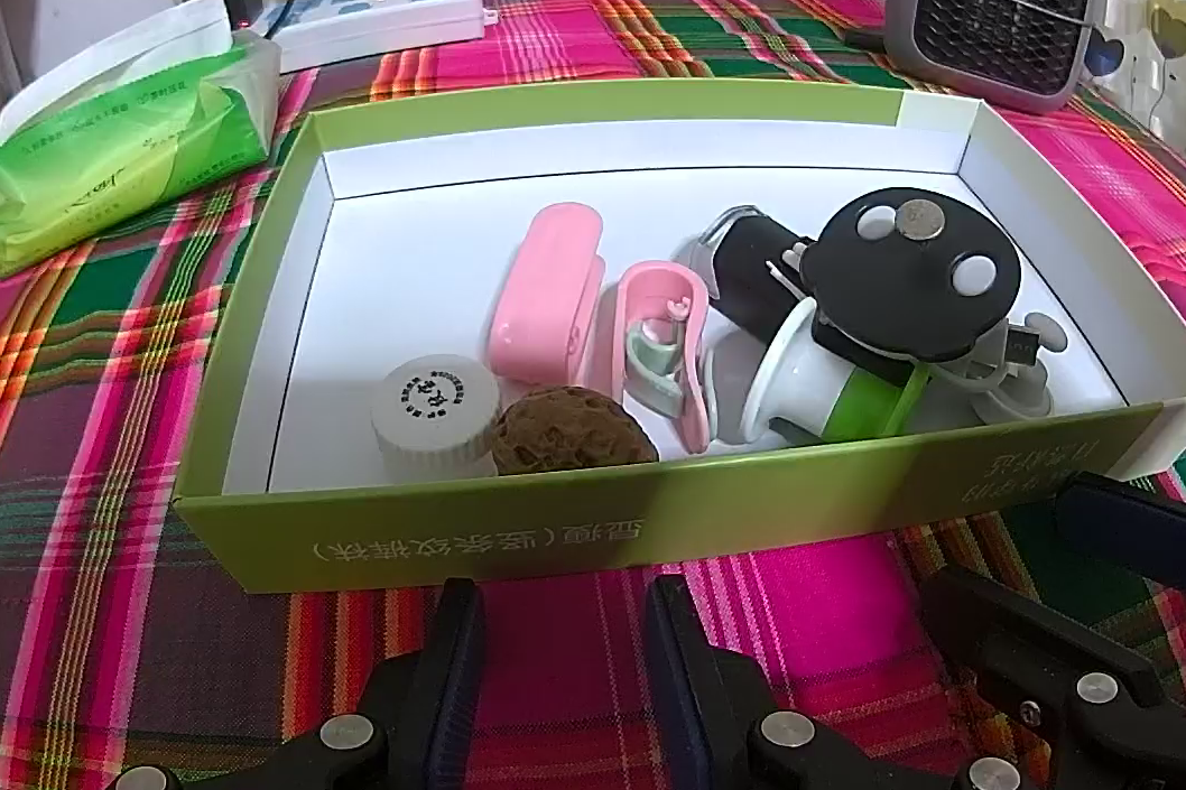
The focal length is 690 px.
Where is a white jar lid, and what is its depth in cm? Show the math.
Location: (435, 408)
Opposite edges: (374, 429), (499, 402)
Size in the image = √((499 − 374)² + (429 − 402)²) = 128 px
Physical size ≈ 2.5 cm
Depth = focal length × physical size ÷ size in the image = 690 × 2.5 ÷ 128 = 13.5 cm
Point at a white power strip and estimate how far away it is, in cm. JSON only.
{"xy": [416, 9], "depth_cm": 31.6}
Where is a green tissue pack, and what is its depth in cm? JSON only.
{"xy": [136, 146], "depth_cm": 21.6}
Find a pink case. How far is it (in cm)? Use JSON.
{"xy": [540, 327], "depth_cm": 14.6}
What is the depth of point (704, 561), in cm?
13.3
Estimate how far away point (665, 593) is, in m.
0.111
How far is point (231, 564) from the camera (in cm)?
12.1
